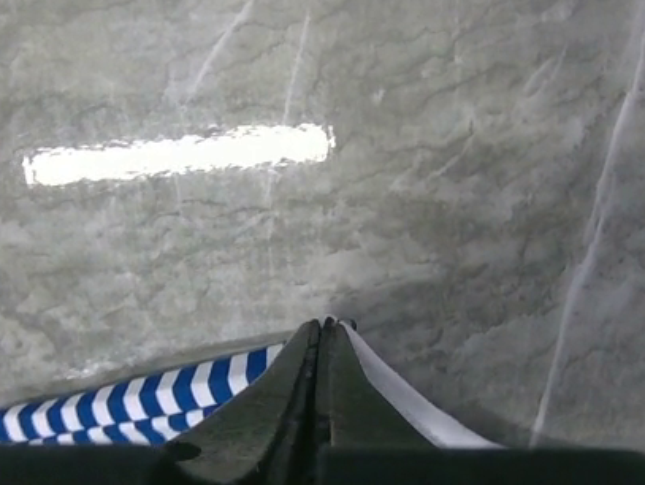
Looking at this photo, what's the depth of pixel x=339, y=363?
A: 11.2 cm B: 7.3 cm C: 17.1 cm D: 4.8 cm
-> A
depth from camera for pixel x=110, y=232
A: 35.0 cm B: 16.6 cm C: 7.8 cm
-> B
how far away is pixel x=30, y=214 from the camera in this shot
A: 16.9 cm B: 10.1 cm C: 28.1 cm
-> A
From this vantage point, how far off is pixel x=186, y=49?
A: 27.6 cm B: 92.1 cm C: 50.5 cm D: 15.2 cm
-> D
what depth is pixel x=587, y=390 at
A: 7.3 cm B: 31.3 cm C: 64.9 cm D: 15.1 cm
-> D
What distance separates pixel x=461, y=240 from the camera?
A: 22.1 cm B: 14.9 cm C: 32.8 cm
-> B
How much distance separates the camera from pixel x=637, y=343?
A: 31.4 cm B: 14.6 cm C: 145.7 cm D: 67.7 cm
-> B
